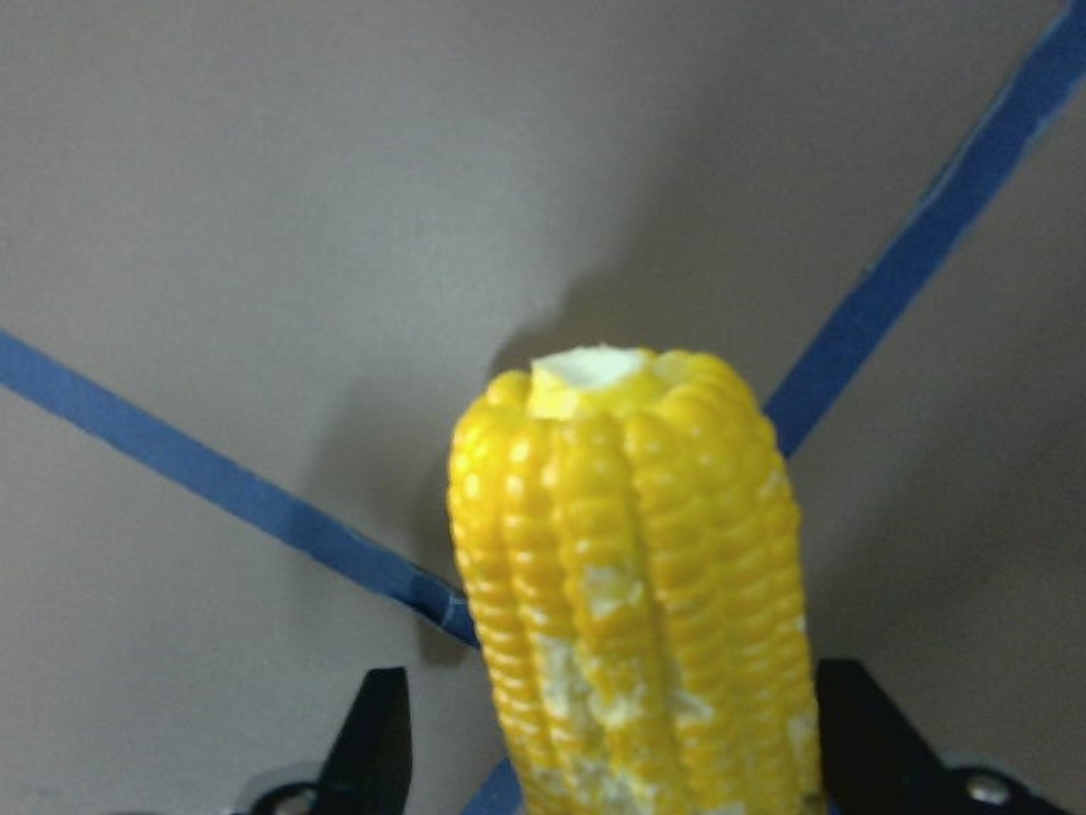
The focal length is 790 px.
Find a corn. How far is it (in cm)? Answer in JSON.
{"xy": [623, 513], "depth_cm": 10.2}
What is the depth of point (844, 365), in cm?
13.9
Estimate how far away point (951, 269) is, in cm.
13.3
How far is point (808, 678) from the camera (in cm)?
12.3
